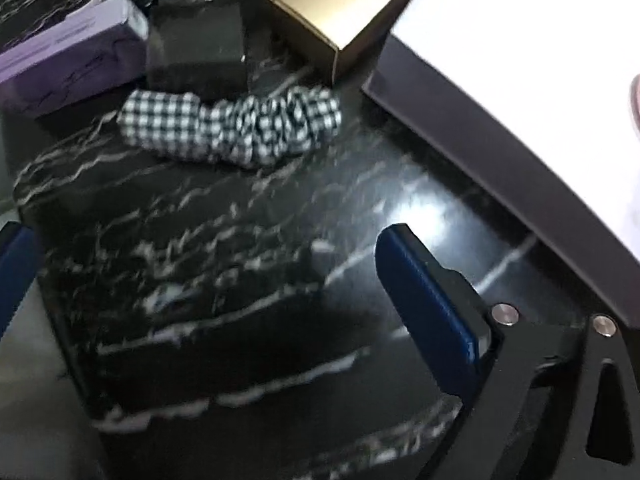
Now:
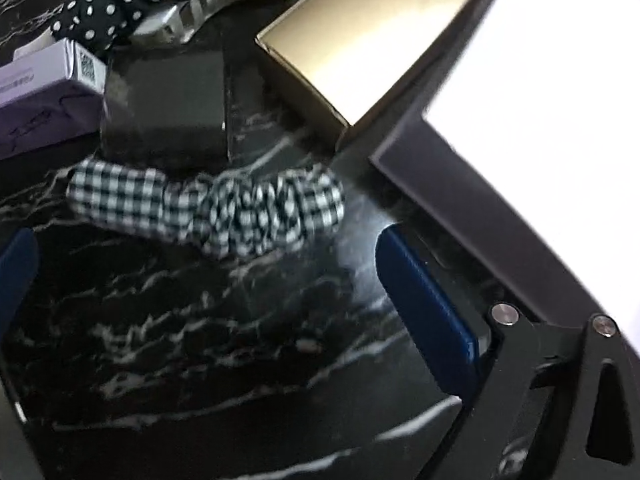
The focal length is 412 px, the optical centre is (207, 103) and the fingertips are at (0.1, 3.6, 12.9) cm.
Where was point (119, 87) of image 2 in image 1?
[157, 38]
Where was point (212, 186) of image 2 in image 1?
[237, 102]
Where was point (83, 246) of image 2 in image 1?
[126, 177]
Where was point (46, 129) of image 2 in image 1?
[96, 75]
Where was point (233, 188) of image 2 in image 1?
[253, 102]
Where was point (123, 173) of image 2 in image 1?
[166, 97]
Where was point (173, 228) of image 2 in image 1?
[207, 137]
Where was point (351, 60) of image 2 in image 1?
[338, 4]
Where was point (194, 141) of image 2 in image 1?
[220, 72]
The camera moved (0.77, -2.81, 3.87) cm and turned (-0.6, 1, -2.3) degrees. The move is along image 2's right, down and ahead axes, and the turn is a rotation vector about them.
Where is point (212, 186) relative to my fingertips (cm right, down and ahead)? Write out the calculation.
Same point in image 1: (237, 102)
Lens distortion: small
Without the rotation = (237, 102) rotated by (0.6, -1, 2.3) degrees = (230, 99)
Parallax in y = 99 - 186 = -87 px
Pixels from centre = 99 - 103 = -4 px
Depth = (focal length × move down - pixels from centre × move ahead) / parallax = (412 × (-2.81) - (-4) × 3.87) / (-87) = (-1157.72 - (-15.48)) / (-87) = -1142.24 / (-87) = 13.1 cm
Right of the camera = (x - centre x) × depth / focal length = (212 - 207) × 13.1 / 412 = 0.2 cm
Down from the camera = (y - centre y) × depth / focal length = (186 - 103) × 13.1 / 412 = 2.6 cm
From the fingertips = (right, down, depth) - fingertips = (0.2, 2.6, 13.1) - (0.1, 3.6, 12.9) = (0.1, -1.0, 0.2) cm
Between the fingers? yes
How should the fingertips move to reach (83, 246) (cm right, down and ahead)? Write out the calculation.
Same point in image 1: (126, 177)
Lens distortion: too large to triangulate
Estimated depth ≈ 16.2 cm
Right of the camera ≈ -5.3 cm
Down from the camera ≈ 6.1 cm
From the fingertips = (right, down, depth) - fingertips = (-5.3, 6.1, 16.2) - (0.1, 3.6, 12.9) = (-5.4, 2.5, 3.3) cm
Between the fingers? no
